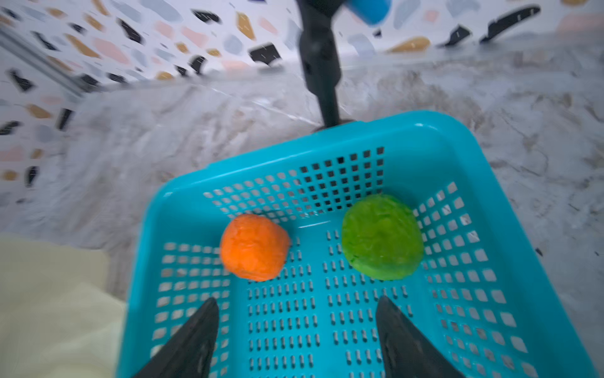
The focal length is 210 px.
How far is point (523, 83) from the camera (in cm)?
23.9
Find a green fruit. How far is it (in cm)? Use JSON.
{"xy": [382, 244], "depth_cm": 16.1}
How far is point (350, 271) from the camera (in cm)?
21.8
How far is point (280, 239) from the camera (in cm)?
20.5
